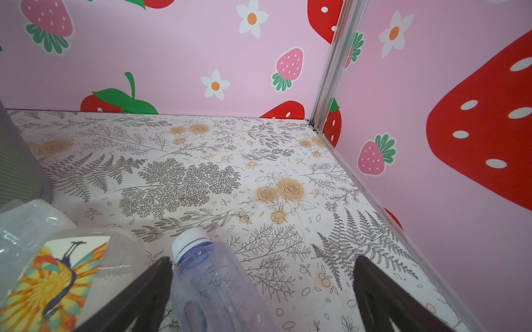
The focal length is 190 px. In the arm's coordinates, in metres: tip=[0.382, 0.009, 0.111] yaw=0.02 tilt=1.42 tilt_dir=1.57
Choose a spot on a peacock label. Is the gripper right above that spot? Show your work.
Peacock label: pixel (43, 305)
Where the gripper would land: (249, 314)
Error right in the image ≈ -0.130 m
Error up in the image ≈ 0.001 m
Image right, in the arm's axes = (cos(yaw), sin(yaw)) = (cos(0.02), sin(0.02)) = (1.000, 0.020)
Image up, in the arm's axes = (-sin(yaw), cos(yaw)) = (-0.020, 1.000)
Move = error right * image right + error up * image up = -0.130 * (1.000, 0.020) + 0.001 * (-0.020, 1.000) = (-0.130, -0.002) m
Goal = tip + move = (0.382, 0.009) + (-0.130, -0.002) = (0.252, 0.007) m
Distance to move = sqrt((-0.130)^2 + (-0.002)^2) = 0.130 m
Lined up (within 0.02 m)? 0.130 >= 0.02, so no
